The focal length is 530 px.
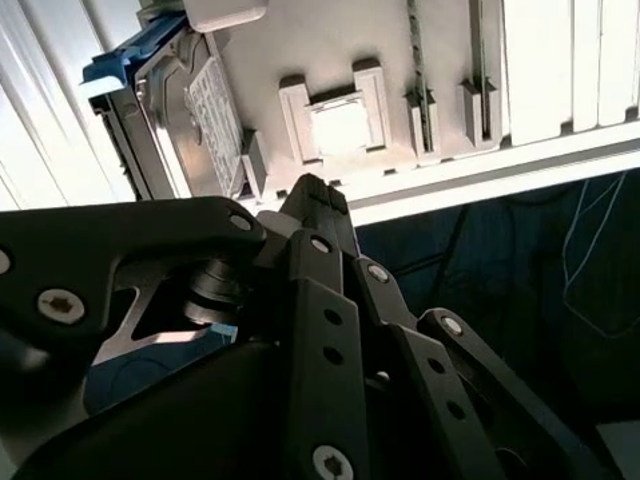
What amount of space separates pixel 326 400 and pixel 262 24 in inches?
11.52

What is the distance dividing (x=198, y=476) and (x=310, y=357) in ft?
0.08

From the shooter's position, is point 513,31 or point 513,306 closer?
point 513,31

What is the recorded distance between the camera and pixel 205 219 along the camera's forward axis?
106mm

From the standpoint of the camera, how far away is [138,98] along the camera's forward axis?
0.20m

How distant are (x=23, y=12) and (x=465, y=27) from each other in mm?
275

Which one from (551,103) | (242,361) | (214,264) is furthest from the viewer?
(551,103)

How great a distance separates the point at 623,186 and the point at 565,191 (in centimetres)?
13.9

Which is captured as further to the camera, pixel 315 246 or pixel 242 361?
pixel 315 246

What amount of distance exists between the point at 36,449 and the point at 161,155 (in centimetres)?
16.6

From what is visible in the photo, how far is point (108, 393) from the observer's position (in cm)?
166.8

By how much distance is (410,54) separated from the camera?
33.4cm

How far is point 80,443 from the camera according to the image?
0.193 feet

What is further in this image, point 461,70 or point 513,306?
point 513,306

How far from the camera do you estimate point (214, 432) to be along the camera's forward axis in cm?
7.0

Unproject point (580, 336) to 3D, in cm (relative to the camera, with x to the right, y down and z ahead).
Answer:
(76.2, 28.3, 159.9)

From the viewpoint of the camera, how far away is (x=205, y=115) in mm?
266

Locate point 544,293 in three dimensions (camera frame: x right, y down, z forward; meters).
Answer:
(0.619, 0.149, 1.507)

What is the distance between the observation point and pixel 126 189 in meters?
0.39

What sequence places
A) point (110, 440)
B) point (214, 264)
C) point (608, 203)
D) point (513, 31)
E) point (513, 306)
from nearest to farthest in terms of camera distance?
point (110, 440), point (214, 264), point (513, 31), point (608, 203), point (513, 306)

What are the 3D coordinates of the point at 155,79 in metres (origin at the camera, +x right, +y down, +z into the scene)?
(-0.067, -0.065, 0.210)

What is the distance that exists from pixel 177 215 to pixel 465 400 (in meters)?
0.06

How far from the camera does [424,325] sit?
0.12m
